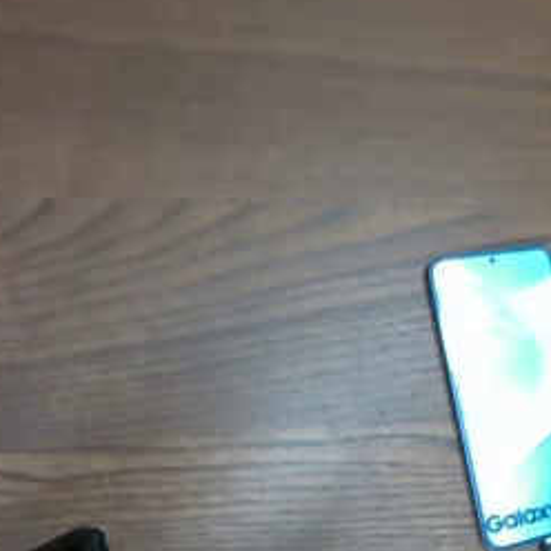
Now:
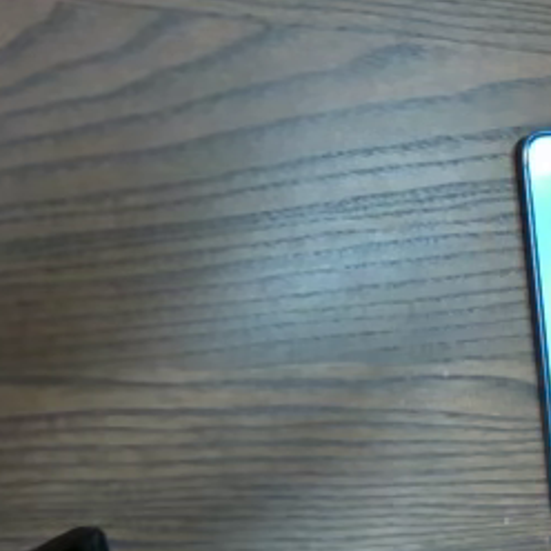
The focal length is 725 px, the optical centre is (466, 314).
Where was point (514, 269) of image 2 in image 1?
[431, 356]
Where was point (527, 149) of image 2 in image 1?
[433, 271]
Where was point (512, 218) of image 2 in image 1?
[427, 319]
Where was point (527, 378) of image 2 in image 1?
[449, 435]
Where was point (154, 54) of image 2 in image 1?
[174, 227]
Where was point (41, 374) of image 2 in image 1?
[93, 444]
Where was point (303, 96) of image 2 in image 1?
[274, 247]
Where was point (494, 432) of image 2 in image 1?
[427, 476]
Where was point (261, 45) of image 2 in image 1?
[244, 217]
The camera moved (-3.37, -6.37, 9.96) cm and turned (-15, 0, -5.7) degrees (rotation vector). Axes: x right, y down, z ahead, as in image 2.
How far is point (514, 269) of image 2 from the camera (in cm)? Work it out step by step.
Match in image 1: (431, 356)
Lens distortion: small
With the camera's turn undone = (431, 356) rotated by (15, 0, 5.7) degrees = (436, 161)
Shift in y = 161 - 269 = -108 px
Pixels from centre = 161 - 314 = -153 px
Depth = (focal length * move down - pixels from centre * move ahead) / shift = (725 * (-6.37) - (-153) * 9.96) / (-108) = (-4618.25 - (-1523.88)) / (-108) = -3094.37 / (-108) = 28.7 cm
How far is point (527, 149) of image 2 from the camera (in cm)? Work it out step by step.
Match in image 1: (433, 271)
Lens distortion: small
With the camera's turn undone = (433, 271) rotated by (15, 0, 5.7) degrees = (446, 70)
Shift in x = 446 - 527 = -81 px
Pixels from centre = 446 - 466 = -20 px
Depth = (focal length * move right - pixels from centre * move ahead) / shift = (725 * (-3.37) - (-20) * 9.96) / (-81) = (-2443.25 - (-199.2)) / (-81) = -2244.05 / (-81) = 27.7 cm
